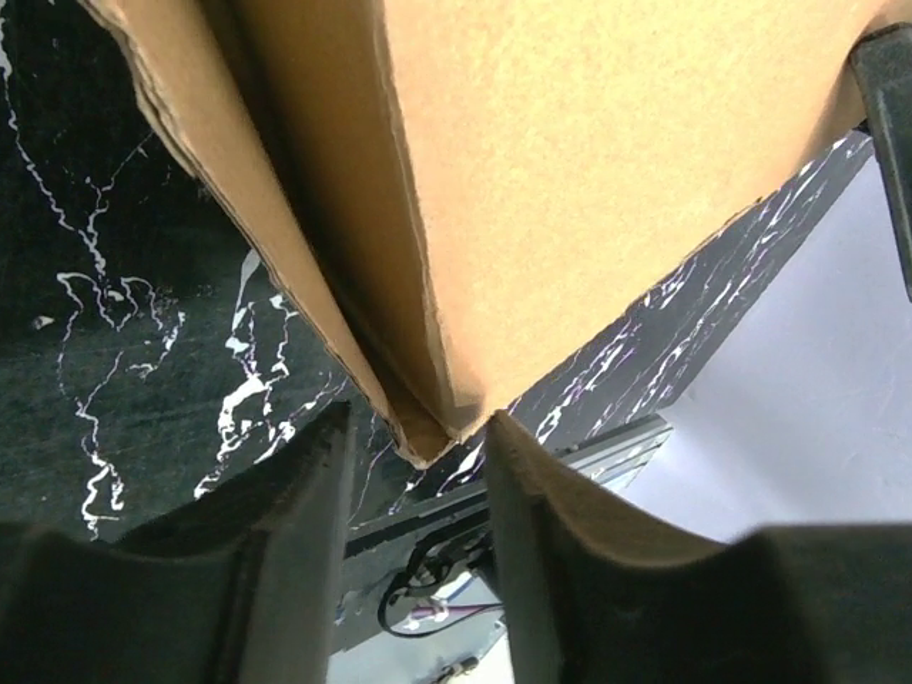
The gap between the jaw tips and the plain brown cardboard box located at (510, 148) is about seven centimetres.
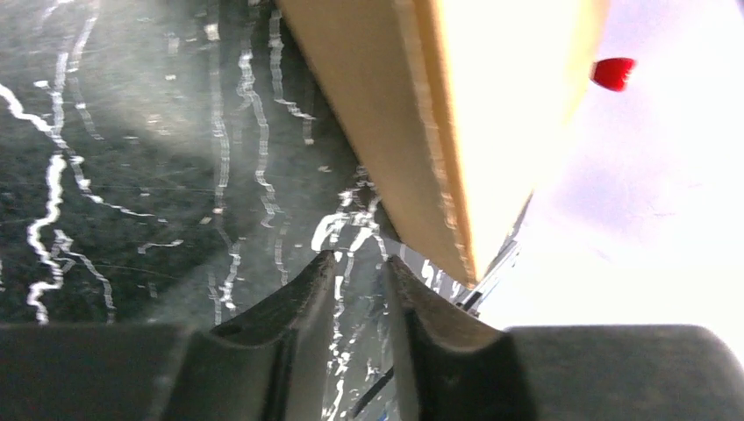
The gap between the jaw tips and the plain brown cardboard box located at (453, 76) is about eight centimetres.
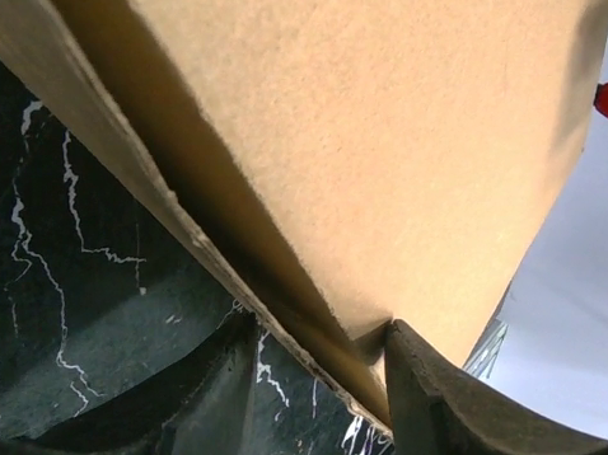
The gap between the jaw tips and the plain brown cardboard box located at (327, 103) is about seven centimetres.
